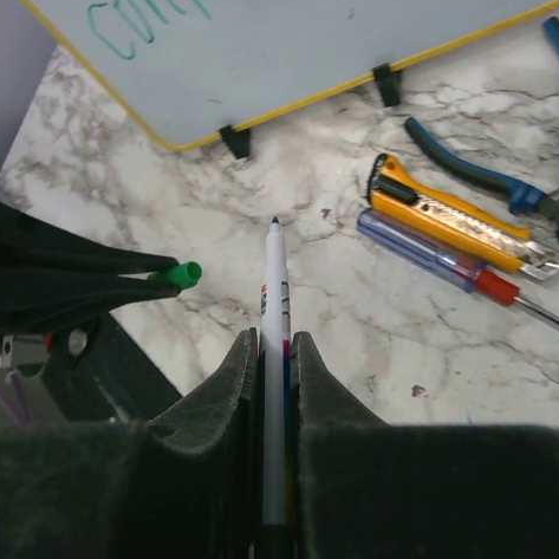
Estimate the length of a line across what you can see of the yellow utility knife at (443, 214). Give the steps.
Real span ~ 13.9 cm
Edge pixels: (370, 175), (554, 273)
Span in the image = sqrt((554 - 370)**2 + (273 - 175)**2) = 208 px
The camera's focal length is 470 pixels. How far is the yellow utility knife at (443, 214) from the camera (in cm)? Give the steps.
Distance from the camera = focal length * real span / span in the image = 470 * 13.9 / 208 = 31.4 cm
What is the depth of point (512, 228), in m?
0.284
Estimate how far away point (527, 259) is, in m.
0.278
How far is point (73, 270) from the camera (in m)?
0.216
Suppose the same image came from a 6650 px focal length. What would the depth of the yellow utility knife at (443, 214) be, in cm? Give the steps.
Distance from the camera = focal length * real span / span in the image = 6650 * 13.9 / 208 = 444.4 cm
